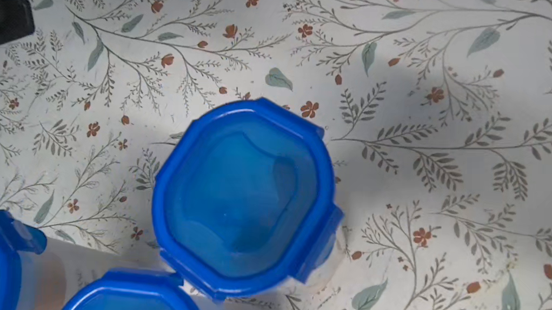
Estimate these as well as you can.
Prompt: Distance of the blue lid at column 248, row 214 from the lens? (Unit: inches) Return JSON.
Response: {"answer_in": 6.8}

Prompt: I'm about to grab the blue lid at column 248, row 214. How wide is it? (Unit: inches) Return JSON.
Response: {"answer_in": 3.3}

